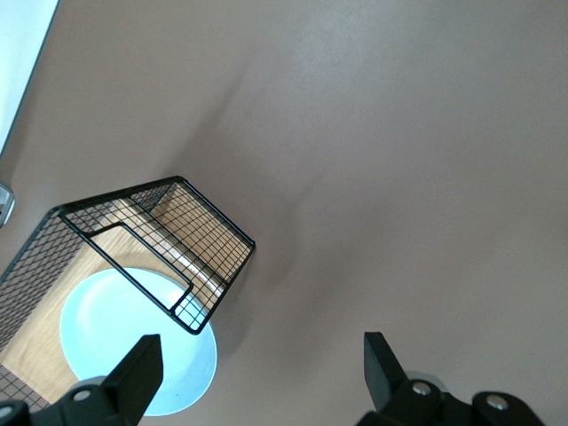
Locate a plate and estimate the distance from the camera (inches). (x=116, y=337), 15.6 in
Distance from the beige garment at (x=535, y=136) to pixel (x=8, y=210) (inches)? I can't tell, because I don't see any beige garment.
